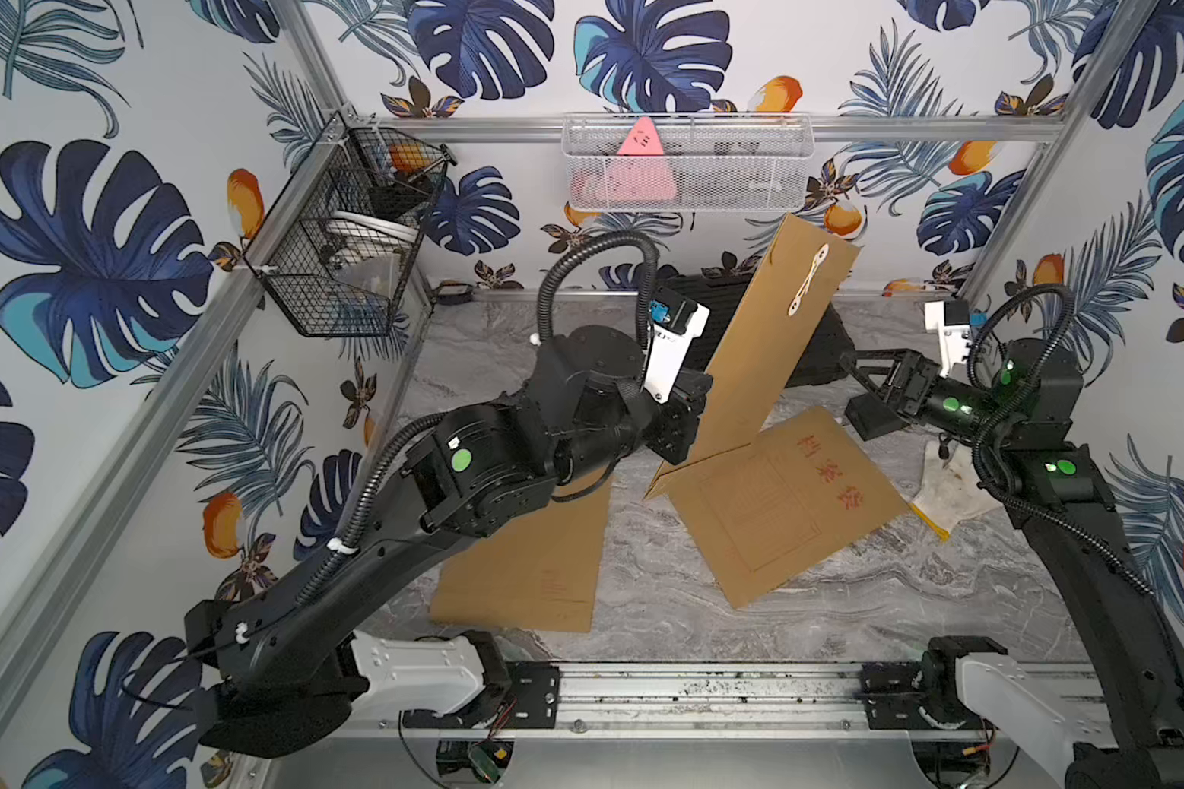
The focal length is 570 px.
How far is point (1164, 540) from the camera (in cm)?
76.6
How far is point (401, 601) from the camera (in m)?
0.845
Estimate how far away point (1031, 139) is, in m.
0.962
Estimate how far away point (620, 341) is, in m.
0.414
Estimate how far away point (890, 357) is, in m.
0.615
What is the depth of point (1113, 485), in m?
0.859
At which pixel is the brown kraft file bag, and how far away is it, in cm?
(544, 576), 86.1 cm
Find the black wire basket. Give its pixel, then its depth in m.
(376, 191), 0.992 m
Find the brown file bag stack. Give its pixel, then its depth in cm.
(759, 511), 93.6 cm
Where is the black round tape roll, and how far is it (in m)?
(449, 293), 1.220 m
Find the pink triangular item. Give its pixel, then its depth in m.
(642, 154), 0.915 m
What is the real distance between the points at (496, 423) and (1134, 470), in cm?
90.1
